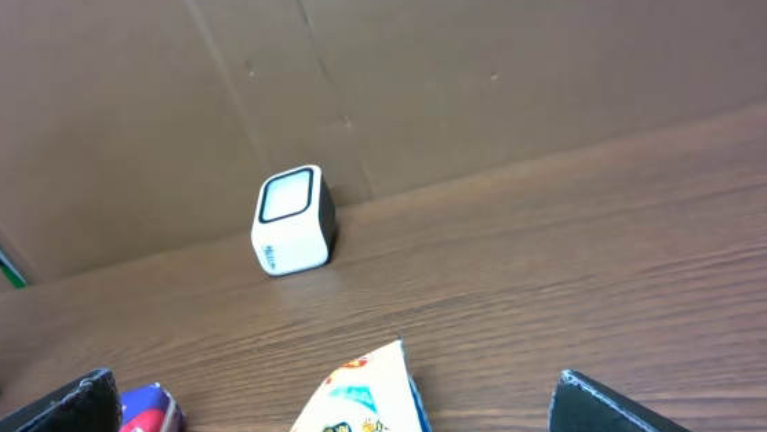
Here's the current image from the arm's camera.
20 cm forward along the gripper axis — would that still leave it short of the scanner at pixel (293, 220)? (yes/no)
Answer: yes
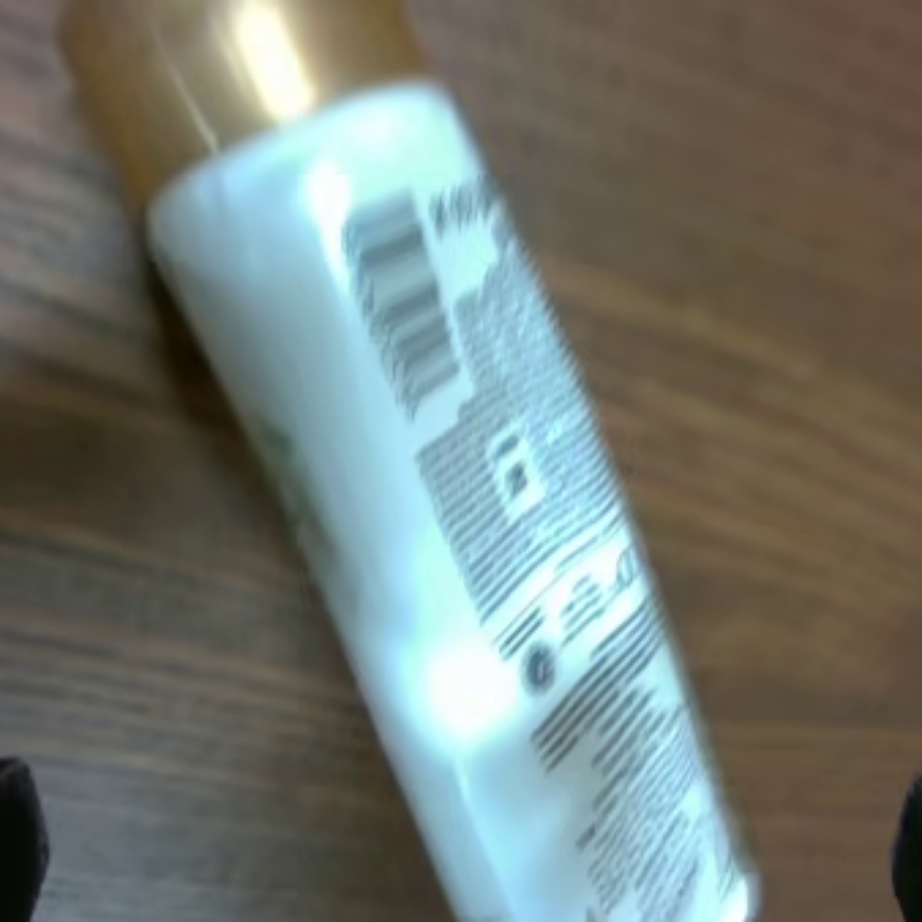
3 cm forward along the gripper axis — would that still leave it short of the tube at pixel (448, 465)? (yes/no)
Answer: yes
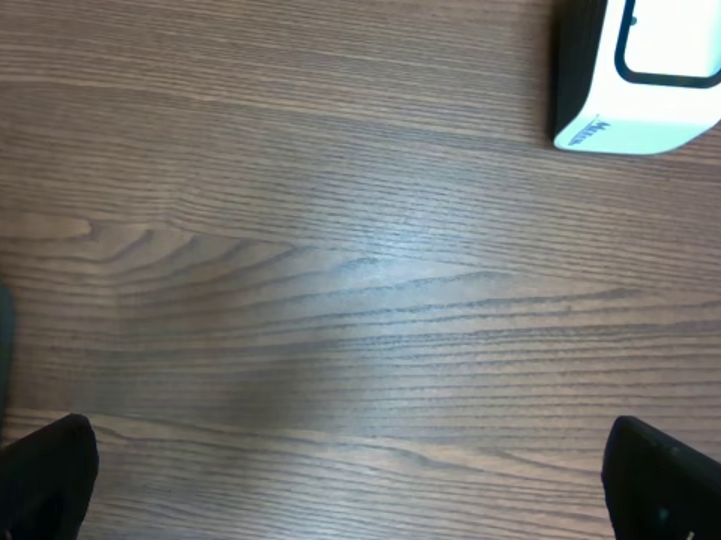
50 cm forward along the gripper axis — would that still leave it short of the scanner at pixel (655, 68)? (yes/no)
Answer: no
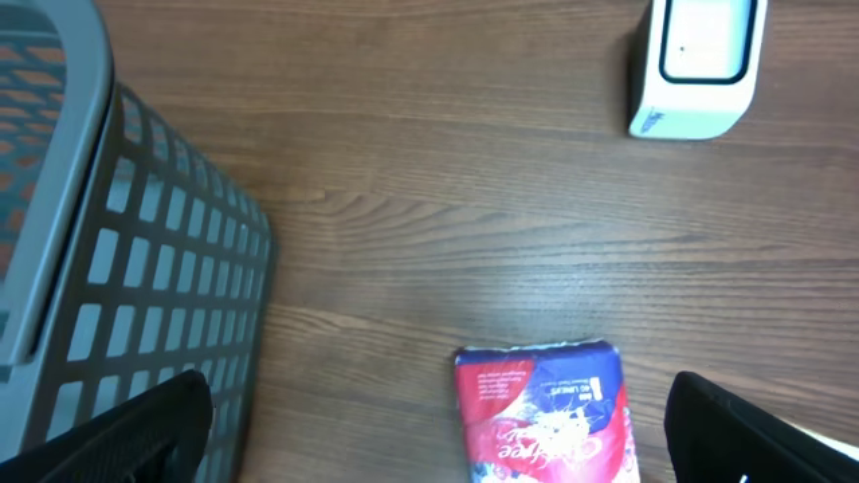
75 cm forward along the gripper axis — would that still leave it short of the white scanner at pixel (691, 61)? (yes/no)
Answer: no
